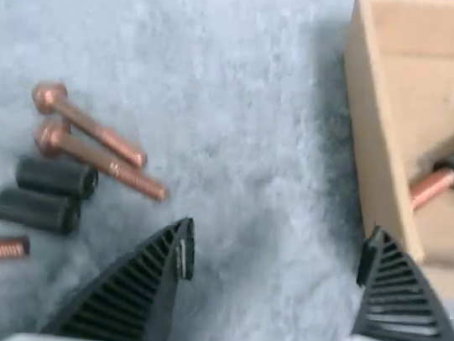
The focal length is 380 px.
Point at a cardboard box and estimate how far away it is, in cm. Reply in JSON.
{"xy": [414, 44], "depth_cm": 23.3}
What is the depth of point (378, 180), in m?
0.162
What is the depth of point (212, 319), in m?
0.156
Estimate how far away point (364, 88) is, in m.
0.188
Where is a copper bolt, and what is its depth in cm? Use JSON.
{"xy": [49, 95], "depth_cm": 20.2}
